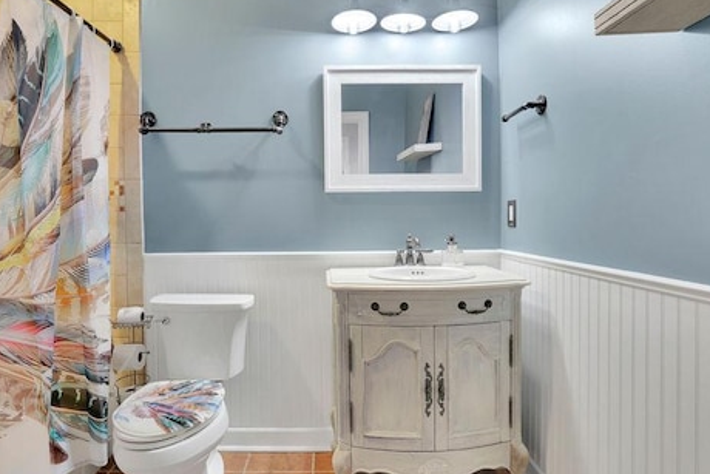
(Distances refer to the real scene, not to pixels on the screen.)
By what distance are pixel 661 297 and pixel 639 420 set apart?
1.12ft

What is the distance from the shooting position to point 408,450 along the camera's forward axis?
1.50 m

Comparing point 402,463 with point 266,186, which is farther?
point 266,186

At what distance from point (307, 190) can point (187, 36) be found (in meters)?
0.94

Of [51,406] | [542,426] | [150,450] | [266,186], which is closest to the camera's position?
[150,450]

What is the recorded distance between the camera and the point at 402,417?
1509 mm

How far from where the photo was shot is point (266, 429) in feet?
6.37

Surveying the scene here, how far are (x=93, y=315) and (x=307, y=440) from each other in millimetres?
1139

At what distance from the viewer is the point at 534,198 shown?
171 cm

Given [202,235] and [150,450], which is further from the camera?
[202,235]

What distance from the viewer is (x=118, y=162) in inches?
73.3

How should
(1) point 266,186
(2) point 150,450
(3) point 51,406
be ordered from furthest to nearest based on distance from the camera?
(1) point 266,186 > (3) point 51,406 > (2) point 150,450

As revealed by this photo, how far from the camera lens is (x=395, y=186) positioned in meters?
1.98

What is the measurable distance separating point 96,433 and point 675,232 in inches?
75.2

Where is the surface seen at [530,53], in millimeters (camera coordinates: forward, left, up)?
(1729, -696, 742)

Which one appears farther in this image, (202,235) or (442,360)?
(202,235)

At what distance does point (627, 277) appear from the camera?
3.86ft

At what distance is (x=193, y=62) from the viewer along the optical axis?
1912mm

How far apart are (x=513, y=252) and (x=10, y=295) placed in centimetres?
190

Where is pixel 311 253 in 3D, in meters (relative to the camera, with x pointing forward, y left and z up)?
(1.96, 0.22, -0.08)

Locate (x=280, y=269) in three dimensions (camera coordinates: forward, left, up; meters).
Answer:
(1.95, 0.37, -0.16)

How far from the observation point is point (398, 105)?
1.97 meters

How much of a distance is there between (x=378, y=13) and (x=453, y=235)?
1120 mm
